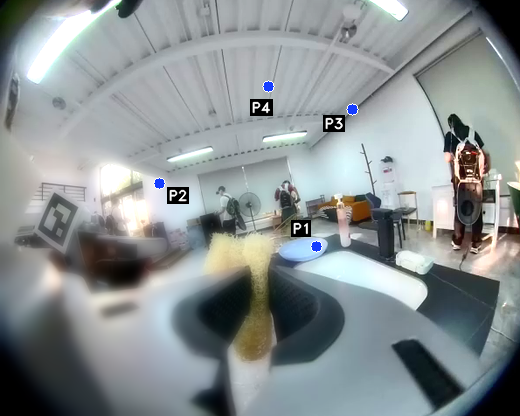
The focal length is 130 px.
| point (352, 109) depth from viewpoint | 2.21 m |
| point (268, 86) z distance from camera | 1.72 m |
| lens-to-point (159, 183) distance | 4.28 m |
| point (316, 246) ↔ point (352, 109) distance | 3.47 m |
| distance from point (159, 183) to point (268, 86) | 4.86 m |
